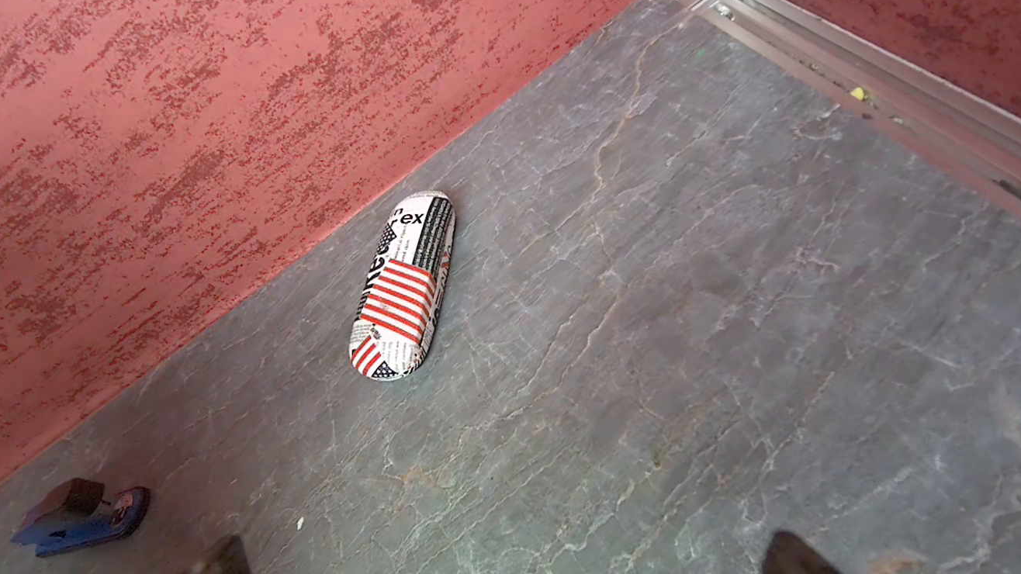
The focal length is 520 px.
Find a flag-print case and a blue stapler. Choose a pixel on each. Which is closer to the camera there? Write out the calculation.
Flag-print case: at (402, 283), depth ≈ 40.2 cm
Blue stapler: at (81, 520), depth ≈ 45.1 cm
Depths: 40.2 < 45.1
Answer: flag-print case
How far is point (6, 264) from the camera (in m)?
0.515
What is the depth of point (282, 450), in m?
0.425
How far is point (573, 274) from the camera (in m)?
0.366
